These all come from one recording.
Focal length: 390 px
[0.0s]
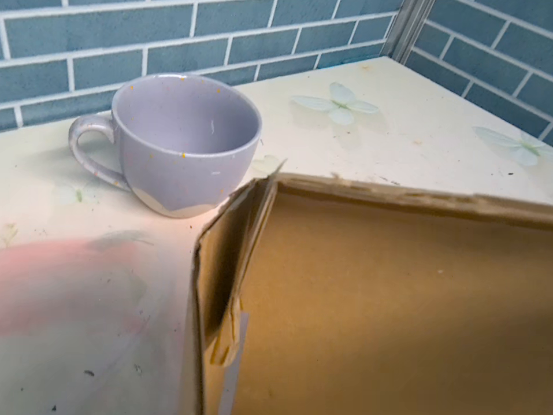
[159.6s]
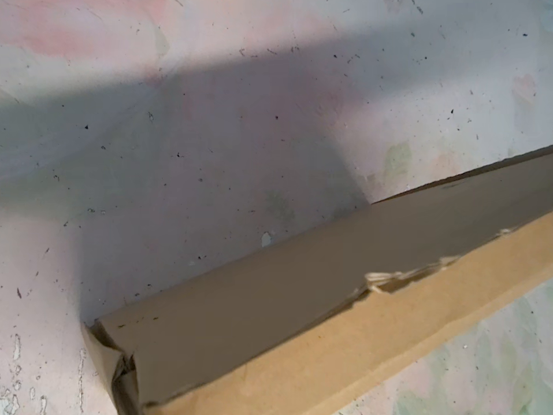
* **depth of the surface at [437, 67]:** 19 in
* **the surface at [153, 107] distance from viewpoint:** 12 in
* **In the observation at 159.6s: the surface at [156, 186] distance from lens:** 12 in
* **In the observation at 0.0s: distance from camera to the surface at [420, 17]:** 30 in
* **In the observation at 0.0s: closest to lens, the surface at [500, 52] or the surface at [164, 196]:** The surface at [164, 196]
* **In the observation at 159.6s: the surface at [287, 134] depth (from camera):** 15 in
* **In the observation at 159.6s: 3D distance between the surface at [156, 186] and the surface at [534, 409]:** 18 in
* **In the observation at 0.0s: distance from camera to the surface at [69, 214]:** 12 in
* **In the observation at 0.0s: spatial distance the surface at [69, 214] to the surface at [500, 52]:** 27 in
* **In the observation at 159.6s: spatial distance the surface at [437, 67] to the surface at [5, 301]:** 19 in
